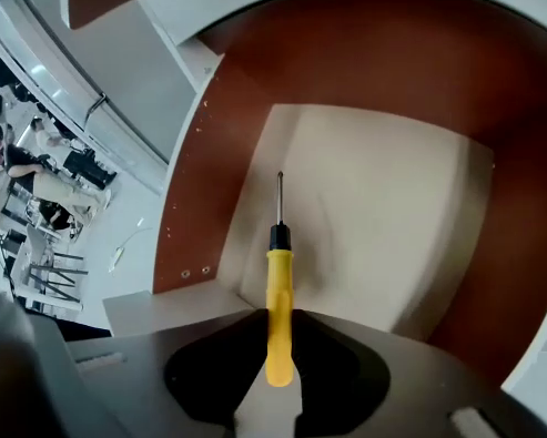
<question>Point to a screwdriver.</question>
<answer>(279,318)</answer>
